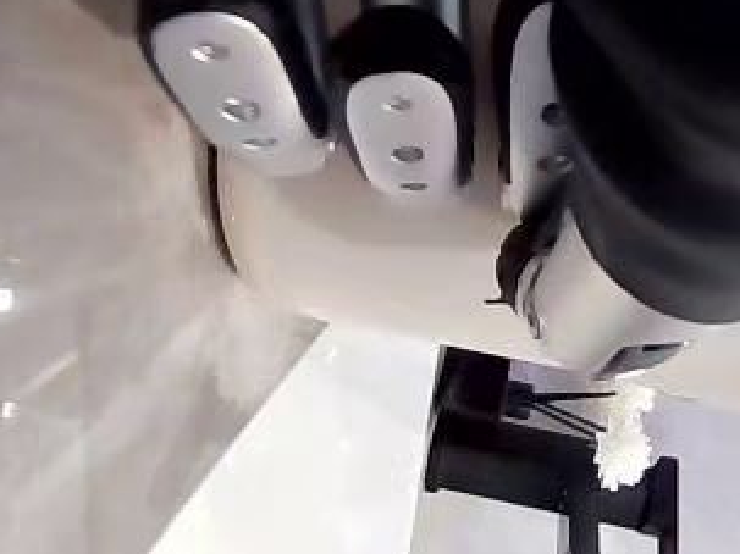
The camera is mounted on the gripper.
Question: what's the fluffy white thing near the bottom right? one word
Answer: flower

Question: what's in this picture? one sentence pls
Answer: Black-and-white robot fingers reach in from the top over a pale surface, with glossy grey-beige stone on the left and a dark piece of furniture with a fluffy white flower at the lower right.

Question: Where along the depth axis is the point near (362, 279), counting from the camera?
Answer: approximately 168 mm

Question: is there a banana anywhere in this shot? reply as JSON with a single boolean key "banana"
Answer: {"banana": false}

Question: What depth does the camera see the surface at (211, 355) at?
Answer: approximately 189 mm

